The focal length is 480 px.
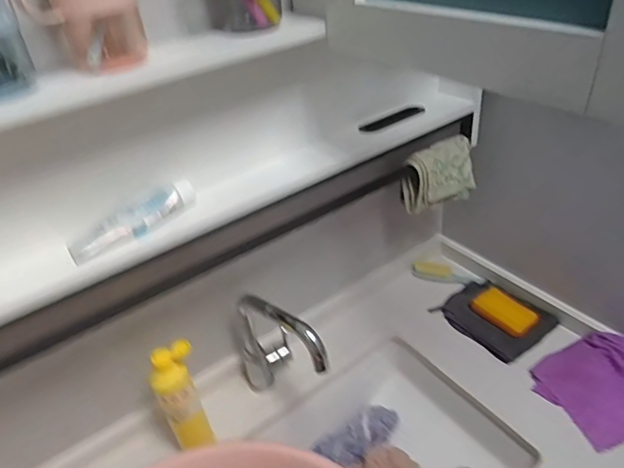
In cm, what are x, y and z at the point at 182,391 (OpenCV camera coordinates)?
(-18.4, 22.3, 67.6)

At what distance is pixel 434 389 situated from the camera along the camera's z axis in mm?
884

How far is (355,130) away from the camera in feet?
2.524

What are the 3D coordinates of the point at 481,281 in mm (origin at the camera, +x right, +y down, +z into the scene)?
(366, 103, 1031)

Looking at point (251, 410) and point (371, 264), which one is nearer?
point (251, 410)

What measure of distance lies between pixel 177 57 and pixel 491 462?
0.778 m

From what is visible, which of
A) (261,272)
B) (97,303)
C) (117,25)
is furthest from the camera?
(261,272)

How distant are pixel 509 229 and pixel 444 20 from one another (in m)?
0.567

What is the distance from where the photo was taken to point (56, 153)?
578 mm

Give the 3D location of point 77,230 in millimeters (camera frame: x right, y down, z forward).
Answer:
(-300, -5, 610)

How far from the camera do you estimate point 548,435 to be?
74.2cm

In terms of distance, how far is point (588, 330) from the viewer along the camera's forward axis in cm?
85.6

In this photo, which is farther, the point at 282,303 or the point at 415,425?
the point at 282,303

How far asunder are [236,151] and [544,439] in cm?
64.2

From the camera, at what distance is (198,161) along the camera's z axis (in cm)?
65.8

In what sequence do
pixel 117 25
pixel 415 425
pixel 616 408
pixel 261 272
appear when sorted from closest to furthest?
pixel 117 25
pixel 616 408
pixel 415 425
pixel 261 272

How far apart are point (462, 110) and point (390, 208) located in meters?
0.302

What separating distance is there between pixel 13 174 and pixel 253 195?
309 mm

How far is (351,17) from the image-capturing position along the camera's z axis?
0.544 m

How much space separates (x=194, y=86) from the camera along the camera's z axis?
0.611m

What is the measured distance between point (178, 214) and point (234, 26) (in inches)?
9.76

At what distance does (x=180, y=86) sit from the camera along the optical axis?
60.3 centimetres
